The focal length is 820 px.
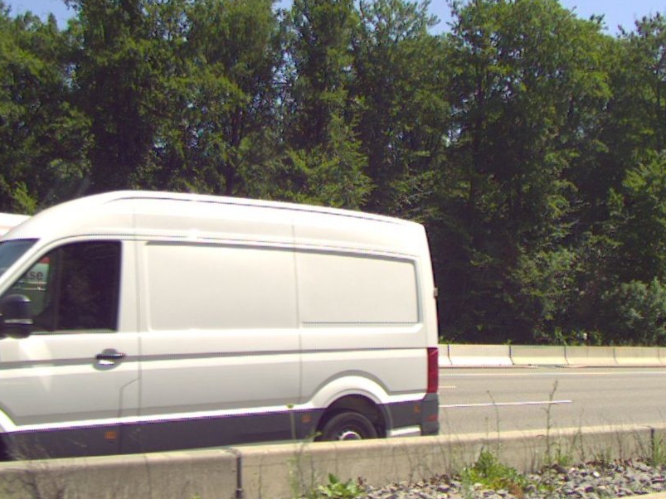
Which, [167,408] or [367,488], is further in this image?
[167,408]

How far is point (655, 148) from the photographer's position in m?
69.3

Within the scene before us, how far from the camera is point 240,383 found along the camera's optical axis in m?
7.00

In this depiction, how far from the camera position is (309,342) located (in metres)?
7.44

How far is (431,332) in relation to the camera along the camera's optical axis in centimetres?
844

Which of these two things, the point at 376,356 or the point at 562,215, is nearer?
the point at 376,356

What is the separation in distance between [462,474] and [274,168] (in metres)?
64.4

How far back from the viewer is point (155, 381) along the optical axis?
652 cm

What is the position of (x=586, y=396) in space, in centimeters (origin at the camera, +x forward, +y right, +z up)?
(1801, 533, -304)

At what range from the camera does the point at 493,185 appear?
6601cm

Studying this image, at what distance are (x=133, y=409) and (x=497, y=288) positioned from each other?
14.6 ft

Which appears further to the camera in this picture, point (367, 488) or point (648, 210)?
point (648, 210)

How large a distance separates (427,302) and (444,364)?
63cm

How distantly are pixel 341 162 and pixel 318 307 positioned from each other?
58.2m

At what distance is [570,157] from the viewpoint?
80488 mm

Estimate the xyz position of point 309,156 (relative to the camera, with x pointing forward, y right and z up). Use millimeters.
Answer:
(66106, -2003, 7052)

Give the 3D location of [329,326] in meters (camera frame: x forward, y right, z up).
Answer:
(7.65, -0.04, -0.69)

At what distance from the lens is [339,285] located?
7.80 meters

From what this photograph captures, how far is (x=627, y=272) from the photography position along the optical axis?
218 feet

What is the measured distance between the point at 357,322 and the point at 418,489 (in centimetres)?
371

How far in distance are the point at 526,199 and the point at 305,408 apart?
65.1 meters

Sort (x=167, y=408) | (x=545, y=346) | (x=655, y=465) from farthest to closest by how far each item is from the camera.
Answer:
(x=545, y=346) → (x=167, y=408) → (x=655, y=465)

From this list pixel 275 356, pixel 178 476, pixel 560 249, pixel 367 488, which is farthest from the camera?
pixel 560 249
